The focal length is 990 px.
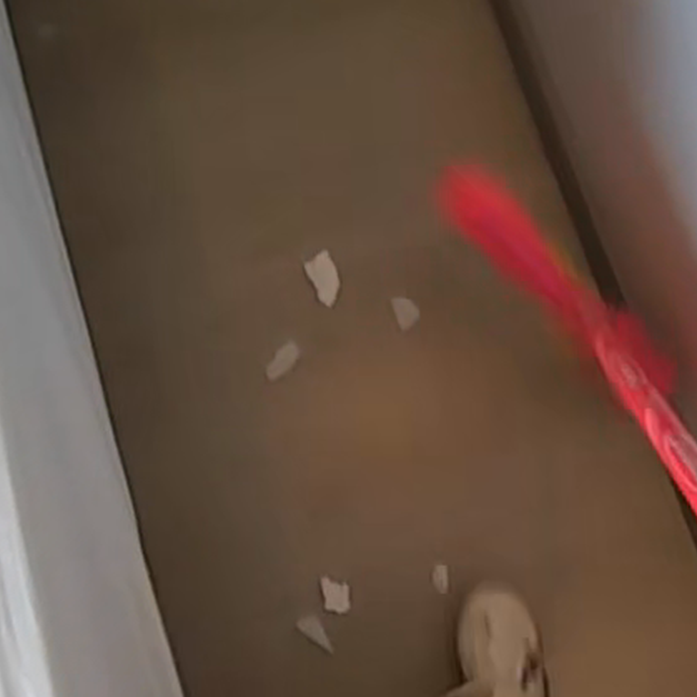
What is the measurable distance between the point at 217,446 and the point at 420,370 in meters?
0.264

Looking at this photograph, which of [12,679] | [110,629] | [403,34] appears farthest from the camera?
[403,34]

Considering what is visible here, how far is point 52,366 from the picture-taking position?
2.514 ft

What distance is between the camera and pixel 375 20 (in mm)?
1301

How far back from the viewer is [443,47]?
128.5cm

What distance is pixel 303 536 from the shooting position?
1170 mm

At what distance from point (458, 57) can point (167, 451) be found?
0.626 meters

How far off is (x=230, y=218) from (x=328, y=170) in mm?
141

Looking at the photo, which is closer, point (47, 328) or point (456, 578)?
point (47, 328)

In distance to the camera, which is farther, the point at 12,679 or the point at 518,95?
the point at 518,95

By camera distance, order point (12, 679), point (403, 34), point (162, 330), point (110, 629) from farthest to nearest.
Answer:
point (403, 34) → point (162, 330) → point (110, 629) → point (12, 679)

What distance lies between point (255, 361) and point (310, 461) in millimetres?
137

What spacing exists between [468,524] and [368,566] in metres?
0.132

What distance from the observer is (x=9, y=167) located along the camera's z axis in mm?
804

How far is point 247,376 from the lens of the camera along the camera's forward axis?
1199mm

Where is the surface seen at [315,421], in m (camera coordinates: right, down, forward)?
(-0.040, 0.088, 1.206)

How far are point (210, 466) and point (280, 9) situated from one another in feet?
2.015

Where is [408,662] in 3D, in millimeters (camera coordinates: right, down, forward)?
(68, 360, 1172)

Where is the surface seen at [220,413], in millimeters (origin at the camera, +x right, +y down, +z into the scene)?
(-152, 76, 1181)

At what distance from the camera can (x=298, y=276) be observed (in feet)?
4.064

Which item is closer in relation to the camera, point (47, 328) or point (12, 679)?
point (12, 679)

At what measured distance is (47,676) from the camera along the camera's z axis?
60.8cm

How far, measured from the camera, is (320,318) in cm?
123.5
